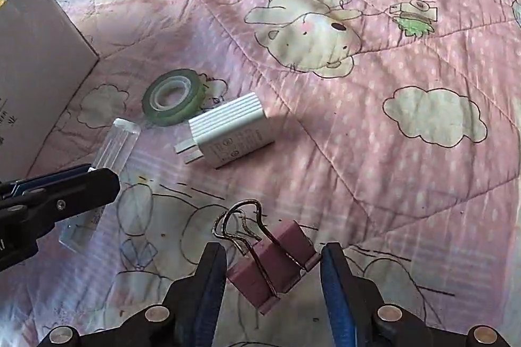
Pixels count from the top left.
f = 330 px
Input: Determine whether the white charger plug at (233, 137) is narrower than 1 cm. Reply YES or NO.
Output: NO
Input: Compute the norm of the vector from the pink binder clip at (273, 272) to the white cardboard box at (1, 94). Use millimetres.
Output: 254 mm
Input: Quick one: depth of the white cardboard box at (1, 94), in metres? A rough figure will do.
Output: 0.20 m
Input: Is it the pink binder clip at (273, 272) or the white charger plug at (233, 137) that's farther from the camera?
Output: the white charger plug
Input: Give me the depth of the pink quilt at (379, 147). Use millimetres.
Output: 180 mm
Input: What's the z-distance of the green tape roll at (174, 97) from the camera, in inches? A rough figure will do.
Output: 9 in
